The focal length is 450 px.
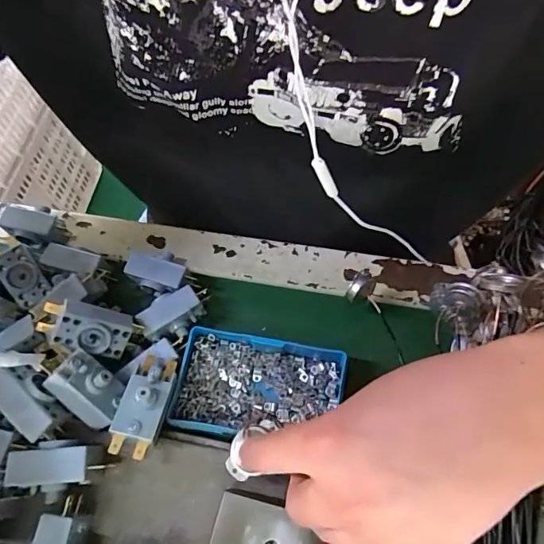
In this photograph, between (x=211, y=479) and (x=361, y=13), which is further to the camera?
(x=211, y=479)

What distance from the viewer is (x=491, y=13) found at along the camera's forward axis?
201mm

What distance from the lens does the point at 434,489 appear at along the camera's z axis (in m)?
0.172

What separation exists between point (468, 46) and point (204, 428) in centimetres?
27.0

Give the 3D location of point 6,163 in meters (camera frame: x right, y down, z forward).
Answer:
(-0.538, -0.220, 0.910)

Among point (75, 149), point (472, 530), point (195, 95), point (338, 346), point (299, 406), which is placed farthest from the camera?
point (75, 149)

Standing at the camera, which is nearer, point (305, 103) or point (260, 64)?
point (305, 103)

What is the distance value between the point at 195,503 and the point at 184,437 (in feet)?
0.132

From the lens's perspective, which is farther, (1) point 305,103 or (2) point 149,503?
(2) point 149,503

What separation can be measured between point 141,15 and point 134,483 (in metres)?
0.269

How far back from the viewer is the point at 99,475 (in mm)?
283

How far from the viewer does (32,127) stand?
952mm

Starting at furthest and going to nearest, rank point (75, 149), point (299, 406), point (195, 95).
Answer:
point (75, 149)
point (299, 406)
point (195, 95)

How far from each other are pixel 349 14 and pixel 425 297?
216mm

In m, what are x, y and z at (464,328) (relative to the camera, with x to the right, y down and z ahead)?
(0.138, 0.041, 0.321)

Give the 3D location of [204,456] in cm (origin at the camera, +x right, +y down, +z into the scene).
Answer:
(-4.4, 11.8, 28.8)

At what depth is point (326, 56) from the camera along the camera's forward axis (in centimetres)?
22.5

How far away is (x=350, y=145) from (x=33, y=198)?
3.130ft

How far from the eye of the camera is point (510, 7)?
0.643ft

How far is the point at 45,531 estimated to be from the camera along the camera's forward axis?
0.250 metres

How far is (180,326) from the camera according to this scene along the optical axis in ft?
1.109

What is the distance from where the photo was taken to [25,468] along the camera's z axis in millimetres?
264

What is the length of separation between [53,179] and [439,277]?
1.009 meters
